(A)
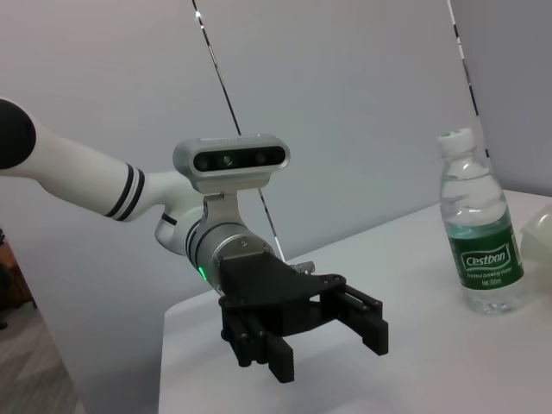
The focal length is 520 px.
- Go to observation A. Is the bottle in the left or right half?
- Right
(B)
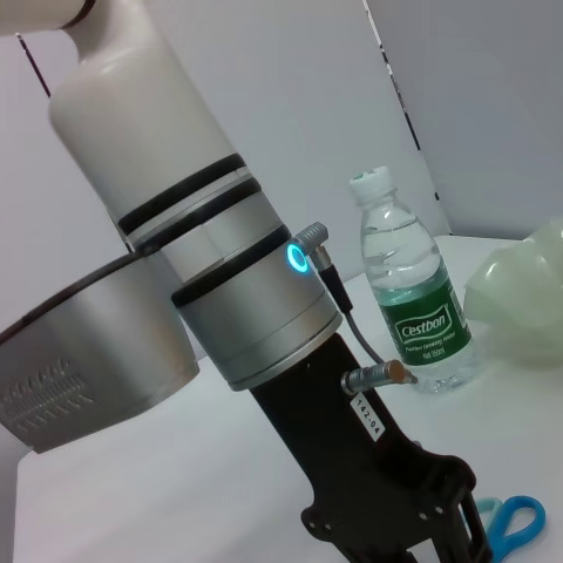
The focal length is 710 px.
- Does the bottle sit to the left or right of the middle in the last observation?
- Right
